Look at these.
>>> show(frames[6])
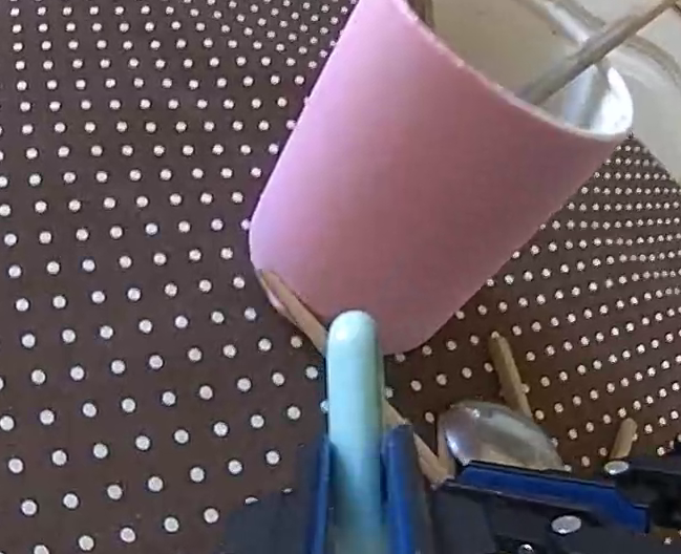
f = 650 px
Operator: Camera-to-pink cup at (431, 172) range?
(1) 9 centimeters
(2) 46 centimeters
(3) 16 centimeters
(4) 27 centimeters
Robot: 3
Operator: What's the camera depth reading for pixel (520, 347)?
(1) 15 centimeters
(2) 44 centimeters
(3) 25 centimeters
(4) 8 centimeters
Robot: 3
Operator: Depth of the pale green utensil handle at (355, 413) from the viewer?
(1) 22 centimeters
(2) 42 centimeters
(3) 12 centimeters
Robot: 3
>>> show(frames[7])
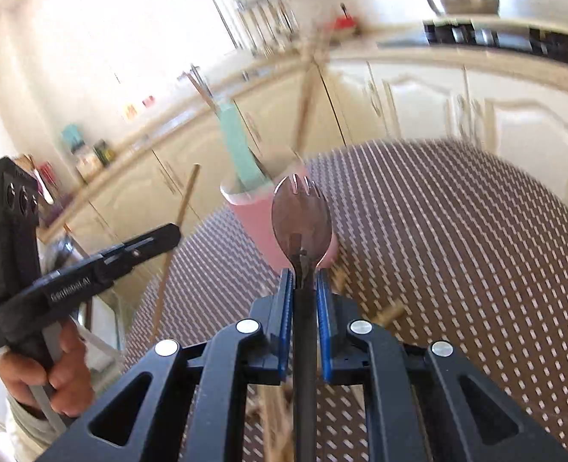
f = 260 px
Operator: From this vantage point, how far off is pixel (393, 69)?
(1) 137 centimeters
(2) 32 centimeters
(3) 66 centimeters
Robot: 3
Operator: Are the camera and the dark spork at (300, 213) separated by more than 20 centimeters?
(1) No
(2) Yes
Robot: 1
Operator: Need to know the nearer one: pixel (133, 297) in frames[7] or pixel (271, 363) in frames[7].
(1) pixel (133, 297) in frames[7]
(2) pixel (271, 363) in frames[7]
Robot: 2
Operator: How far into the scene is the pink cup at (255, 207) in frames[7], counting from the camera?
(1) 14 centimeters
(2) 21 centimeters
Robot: 2
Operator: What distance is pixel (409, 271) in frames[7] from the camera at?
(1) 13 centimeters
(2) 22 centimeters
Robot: 2
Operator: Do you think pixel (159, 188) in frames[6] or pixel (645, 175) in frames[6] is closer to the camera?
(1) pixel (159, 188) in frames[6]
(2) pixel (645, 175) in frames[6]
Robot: 1
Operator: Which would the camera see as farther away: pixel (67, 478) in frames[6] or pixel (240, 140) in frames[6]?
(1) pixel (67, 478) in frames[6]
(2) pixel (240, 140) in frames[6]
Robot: 2
